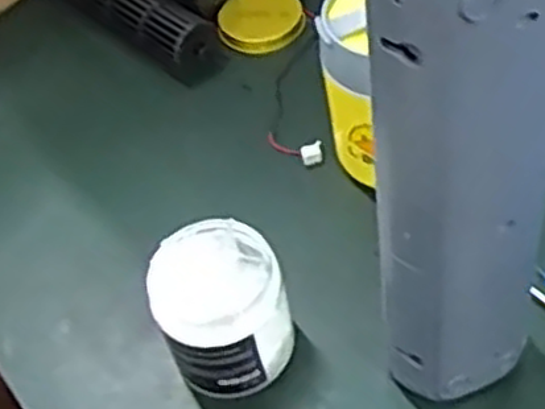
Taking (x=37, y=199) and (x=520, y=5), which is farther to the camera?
(x=37, y=199)

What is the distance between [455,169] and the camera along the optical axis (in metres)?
0.38

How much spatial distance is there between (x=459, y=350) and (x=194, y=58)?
0.34 meters

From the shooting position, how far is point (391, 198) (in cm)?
40.3

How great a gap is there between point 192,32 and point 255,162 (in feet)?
0.41

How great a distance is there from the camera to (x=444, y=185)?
38.7 cm

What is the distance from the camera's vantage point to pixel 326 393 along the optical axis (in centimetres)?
53.5

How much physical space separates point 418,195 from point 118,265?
0.30 m

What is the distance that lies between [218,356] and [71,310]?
0.16m

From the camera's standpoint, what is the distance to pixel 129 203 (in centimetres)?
66.4

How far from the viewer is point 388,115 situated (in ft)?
1.19

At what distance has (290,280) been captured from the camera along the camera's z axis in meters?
0.60

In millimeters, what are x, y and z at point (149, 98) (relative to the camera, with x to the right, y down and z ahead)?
(-96, -84, 709)

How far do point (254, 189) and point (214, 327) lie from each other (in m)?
0.18

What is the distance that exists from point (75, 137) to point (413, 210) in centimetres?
37.4

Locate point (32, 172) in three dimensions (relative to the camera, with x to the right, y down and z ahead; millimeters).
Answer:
(-182, -25, 695)

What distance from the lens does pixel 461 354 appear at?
0.48 meters

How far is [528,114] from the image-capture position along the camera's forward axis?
0.36 metres

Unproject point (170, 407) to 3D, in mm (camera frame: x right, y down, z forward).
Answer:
(-60, 121, 550)

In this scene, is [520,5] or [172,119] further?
[172,119]
